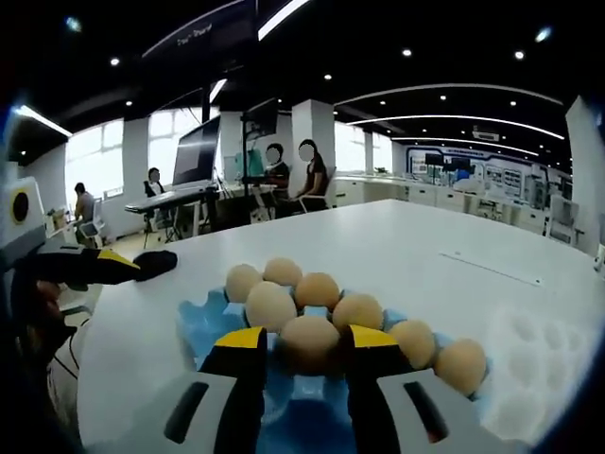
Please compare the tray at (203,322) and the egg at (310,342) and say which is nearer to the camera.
the egg
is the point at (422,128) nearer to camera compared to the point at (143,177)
no
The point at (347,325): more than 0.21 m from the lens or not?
no
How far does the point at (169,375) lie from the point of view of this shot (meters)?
around 0.107 m
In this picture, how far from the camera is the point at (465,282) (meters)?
around 0.226 m
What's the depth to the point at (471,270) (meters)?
around 0.254 m
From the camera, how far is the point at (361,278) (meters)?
around 0.273 m
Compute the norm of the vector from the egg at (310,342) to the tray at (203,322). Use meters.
around 0.110 m
